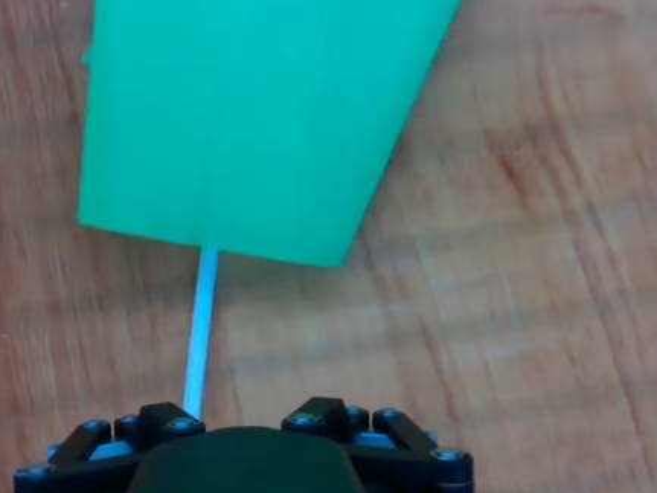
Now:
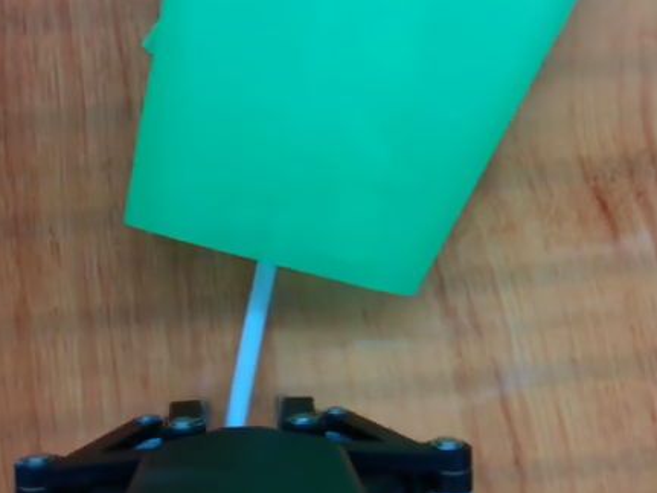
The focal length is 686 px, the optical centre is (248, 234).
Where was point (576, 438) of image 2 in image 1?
[503, 385]
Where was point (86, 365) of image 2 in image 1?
[56, 351]
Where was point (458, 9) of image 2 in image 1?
[355, 8]
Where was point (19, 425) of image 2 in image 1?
[2, 409]
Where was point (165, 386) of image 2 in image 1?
[129, 366]
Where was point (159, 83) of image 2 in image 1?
[95, 95]
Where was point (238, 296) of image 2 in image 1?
[187, 280]
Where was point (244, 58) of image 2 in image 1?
[168, 67]
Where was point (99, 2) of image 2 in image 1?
[41, 26]
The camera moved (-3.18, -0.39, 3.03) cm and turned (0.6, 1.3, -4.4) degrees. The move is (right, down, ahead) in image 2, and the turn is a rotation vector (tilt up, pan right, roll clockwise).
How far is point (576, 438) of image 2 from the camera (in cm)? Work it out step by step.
In image 1: (503, 385)
Lens distortion: small
Corrected for the turn = (503, 385) rotated by (-0.6, -1.3, 4.4) degrees = (474, 410)
Parallax in x = 474 - 576 = -102 px
Pixels from centre = 474 - 248 = 226 px
Depth = (focal length * move right - pixels from centre * move ahead) / parallax = (686 * (-3.18) - 226 * 3.03) / (-102) = (-2181.48 - 684.78) / (-102) = -2866.26 / (-102) = 28.1 cm
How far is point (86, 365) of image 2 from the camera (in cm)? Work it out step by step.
In image 1: (56, 351)
Lens distortion: small
Corrected for the turn = (56, 351) rotated by (-0.6, -1.3, 4.4) degrees = (30, 343)
Parallax in x = 30 - 86 = -56 px
Pixels from centre = 30 - 248 = -218 px
Depth = (focal length * move right - pixels from centre * move ahead) / parallax = (686 * (-3.18) - (-218) * 3.03) / (-56) = (-2181.48 - (-660.54)) / (-56) = -1520.94 / (-56) = 27.2 cm
